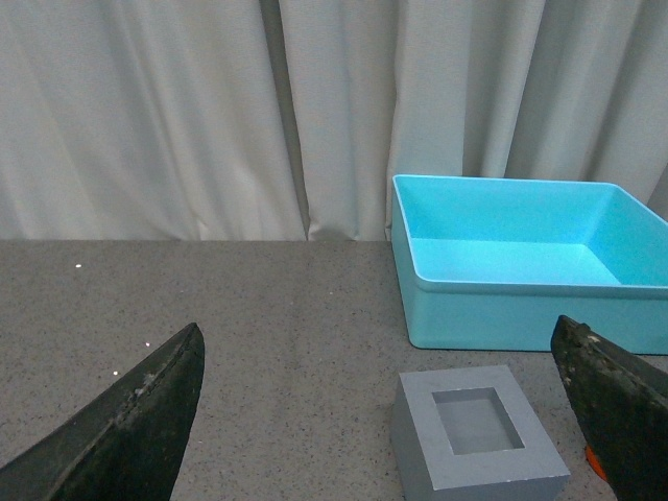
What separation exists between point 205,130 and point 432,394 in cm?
42.7

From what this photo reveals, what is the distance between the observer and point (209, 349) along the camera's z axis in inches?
17.50

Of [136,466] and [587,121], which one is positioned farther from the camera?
[587,121]

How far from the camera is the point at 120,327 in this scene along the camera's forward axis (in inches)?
18.45

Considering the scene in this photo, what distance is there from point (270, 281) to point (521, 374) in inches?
12.31

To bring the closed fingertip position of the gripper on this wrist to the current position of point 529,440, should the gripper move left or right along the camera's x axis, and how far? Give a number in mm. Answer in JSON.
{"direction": "right", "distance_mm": 122}

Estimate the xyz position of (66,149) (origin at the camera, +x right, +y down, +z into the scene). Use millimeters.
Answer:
(-346, -139, 535)

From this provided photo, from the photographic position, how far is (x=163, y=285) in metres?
0.533

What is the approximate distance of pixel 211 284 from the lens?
21.19 inches

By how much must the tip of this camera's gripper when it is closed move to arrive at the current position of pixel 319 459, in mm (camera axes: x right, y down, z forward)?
(-22, 150, 243)

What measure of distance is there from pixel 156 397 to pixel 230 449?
314mm

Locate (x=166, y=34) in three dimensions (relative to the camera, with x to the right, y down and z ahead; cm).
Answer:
(-19.0, -25.3, 47.1)

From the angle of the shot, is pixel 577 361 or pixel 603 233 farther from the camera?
pixel 603 233

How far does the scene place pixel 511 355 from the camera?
448 mm

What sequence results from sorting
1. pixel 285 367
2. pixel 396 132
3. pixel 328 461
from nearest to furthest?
pixel 328 461
pixel 285 367
pixel 396 132

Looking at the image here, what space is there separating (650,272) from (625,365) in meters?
0.548

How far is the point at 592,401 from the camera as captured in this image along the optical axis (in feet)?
0.281

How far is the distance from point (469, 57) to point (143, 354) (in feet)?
1.650

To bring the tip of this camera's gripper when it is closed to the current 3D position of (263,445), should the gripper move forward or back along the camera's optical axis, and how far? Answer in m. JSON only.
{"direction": "forward", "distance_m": 0.252}

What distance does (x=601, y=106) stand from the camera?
576 millimetres

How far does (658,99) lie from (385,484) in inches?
23.25

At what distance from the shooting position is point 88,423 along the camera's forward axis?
66 millimetres

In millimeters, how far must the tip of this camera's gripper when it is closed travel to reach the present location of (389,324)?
390

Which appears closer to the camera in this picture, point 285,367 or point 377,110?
point 285,367

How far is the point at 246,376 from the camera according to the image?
0.415 metres

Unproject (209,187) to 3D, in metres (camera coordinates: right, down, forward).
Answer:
(-0.174, -0.097, 0.583)

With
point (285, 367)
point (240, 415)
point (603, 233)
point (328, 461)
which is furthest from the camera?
point (603, 233)
